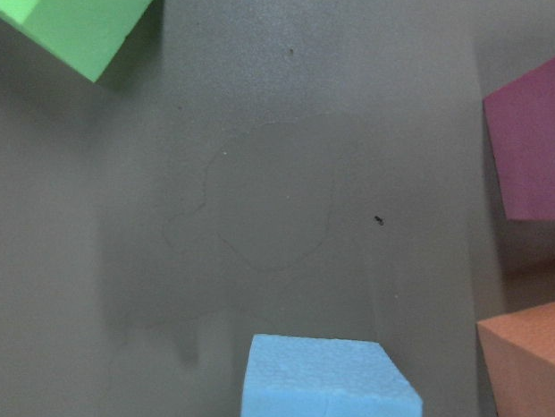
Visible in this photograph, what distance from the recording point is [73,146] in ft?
0.638

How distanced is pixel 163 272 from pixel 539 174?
16.8cm

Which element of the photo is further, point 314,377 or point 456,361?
point 456,361

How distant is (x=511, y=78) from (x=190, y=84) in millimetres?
154

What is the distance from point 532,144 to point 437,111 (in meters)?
0.046

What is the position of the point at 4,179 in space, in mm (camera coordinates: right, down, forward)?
(-129, -14, 194)

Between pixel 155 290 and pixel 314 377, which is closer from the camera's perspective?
pixel 314 377

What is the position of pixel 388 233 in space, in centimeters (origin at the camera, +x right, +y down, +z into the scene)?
(5.3, 1.2, 19.7)

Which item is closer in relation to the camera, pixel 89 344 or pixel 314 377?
pixel 314 377

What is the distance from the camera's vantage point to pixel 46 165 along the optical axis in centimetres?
19.4

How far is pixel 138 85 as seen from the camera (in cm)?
19.5

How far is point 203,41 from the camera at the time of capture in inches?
7.73

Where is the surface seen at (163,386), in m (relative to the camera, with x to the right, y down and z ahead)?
(-0.054, 0.084, 0.194)

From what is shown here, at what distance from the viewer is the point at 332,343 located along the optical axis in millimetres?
189

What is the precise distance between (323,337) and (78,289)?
118 mm

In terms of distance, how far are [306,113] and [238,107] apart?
1.29 inches

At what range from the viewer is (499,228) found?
0.647 ft

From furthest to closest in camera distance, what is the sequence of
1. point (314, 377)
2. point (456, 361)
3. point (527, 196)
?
1. point (456, 361)
2. point (527, 196)
3. point (314, 377)

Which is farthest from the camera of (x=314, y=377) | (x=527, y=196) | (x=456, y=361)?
(x=456, y=361)

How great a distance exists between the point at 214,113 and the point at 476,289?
15.1cm

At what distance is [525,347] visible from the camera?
16.0 centimetres

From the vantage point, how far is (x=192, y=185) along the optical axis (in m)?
0.196

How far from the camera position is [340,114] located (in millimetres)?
197
